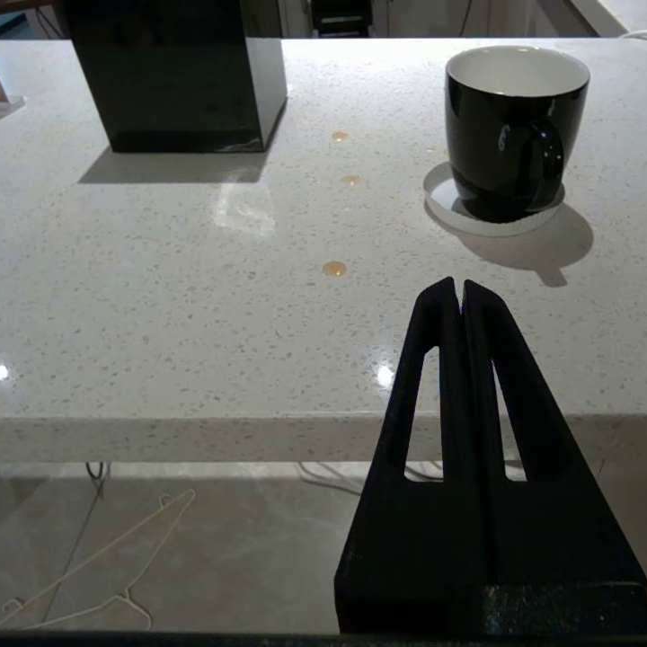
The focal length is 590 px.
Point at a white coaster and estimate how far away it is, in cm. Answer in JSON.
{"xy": [441, 199], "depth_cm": 42.5}
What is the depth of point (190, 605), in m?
1.06
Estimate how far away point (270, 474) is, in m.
1.24
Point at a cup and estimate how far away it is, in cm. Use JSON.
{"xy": [521, 158], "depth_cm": 35.5}
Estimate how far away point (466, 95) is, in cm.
35.0
